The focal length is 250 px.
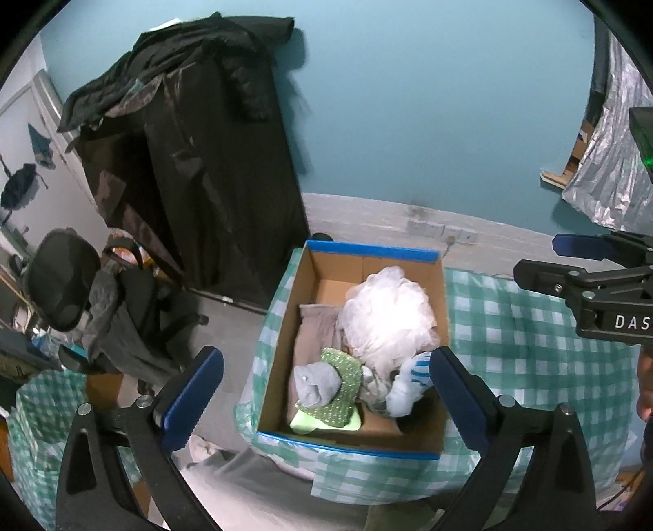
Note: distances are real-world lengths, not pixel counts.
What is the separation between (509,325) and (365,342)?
12.75 inches

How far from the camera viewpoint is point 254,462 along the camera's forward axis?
0.735 meters

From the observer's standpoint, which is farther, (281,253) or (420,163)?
(281,253)

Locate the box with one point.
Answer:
[408, 255]

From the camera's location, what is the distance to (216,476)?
535mm

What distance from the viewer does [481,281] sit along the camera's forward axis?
453 millimetres

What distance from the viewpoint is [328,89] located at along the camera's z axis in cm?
67.1

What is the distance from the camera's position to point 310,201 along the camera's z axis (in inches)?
45.13

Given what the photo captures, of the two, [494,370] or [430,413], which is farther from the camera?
[494,370]

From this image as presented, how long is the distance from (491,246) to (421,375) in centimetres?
105.6

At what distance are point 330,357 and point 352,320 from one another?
6.4cm

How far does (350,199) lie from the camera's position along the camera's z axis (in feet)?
3.515

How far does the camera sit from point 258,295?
1.019 m

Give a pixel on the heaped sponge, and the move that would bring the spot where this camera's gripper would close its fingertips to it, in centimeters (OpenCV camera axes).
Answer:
(388, 314), offset (8.4, 1.8, 19.1)

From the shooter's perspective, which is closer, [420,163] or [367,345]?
[367,345]

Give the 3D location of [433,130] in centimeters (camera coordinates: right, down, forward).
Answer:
(36.7, -49.0, 69.1)

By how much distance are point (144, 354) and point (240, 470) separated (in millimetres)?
554

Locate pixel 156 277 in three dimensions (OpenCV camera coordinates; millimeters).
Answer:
(-1004, 15, 1256)

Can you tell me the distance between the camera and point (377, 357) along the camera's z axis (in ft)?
1.062
